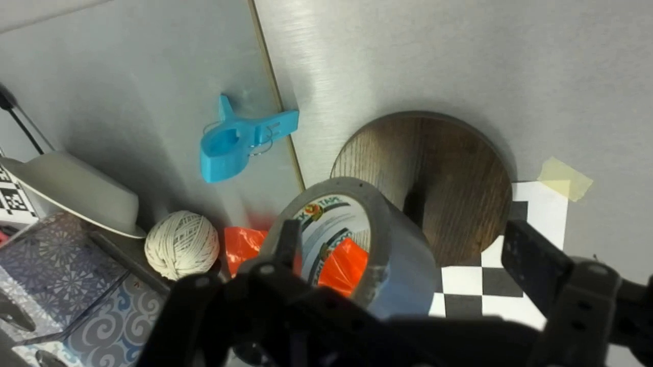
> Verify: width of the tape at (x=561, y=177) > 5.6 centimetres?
No
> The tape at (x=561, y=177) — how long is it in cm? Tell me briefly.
Approximately 4.4 centimetres.
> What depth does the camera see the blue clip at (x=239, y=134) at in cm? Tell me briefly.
Around 29.7 centimetres.
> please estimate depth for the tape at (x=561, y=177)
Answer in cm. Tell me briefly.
Close to 32.3 centimetres.
